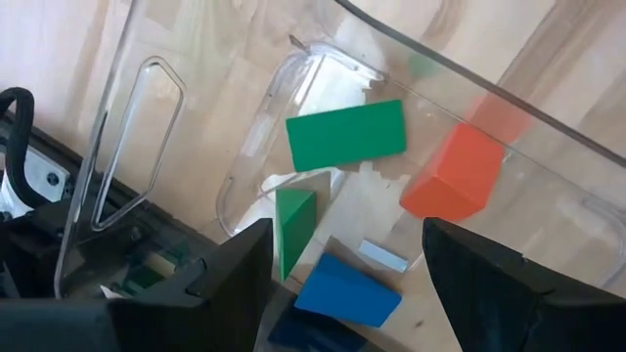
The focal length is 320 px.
Relative to the gripper, where exactly is the orange-red block seen at column 452, row 176: left/right, above/below, ahead/behind?
59 millimeters right, 2 millimeters up, 54 millimeters forward
State the lateral offset of the blue block seen at column 344, row 291 with respect to the gripper tips.
9 millimeters right
How much approach distance remains between the fingertips and the blue block seen at column 344, row 291?
80 millimeters
